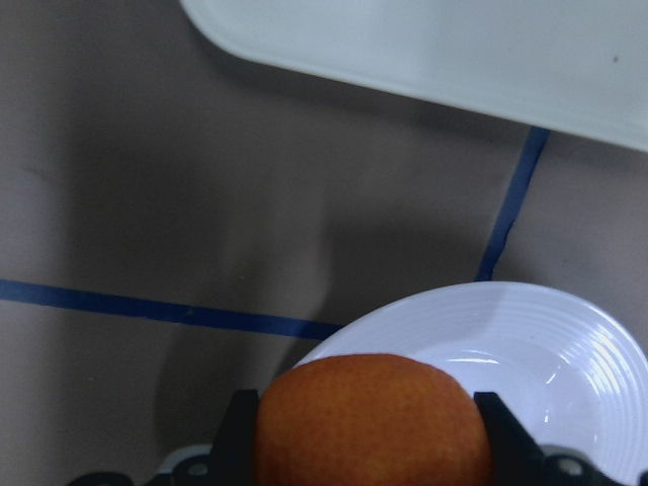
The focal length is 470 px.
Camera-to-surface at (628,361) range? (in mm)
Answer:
224 millimeters
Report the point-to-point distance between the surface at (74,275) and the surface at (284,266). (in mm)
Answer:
89 millimeters
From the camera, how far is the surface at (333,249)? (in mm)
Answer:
213 millimeters
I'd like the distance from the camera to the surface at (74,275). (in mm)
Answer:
200 millimeters
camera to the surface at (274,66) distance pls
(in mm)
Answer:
185 millimeters
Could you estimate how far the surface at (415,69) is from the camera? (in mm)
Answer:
191 millimeters
